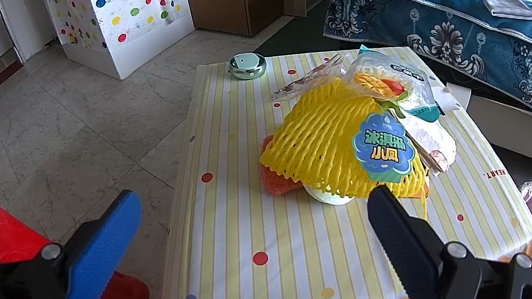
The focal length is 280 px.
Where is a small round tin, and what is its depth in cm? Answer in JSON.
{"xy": [248, 65], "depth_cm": 49.7}
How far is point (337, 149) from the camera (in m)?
0.244
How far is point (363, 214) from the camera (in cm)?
28.0
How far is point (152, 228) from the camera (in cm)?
75.5
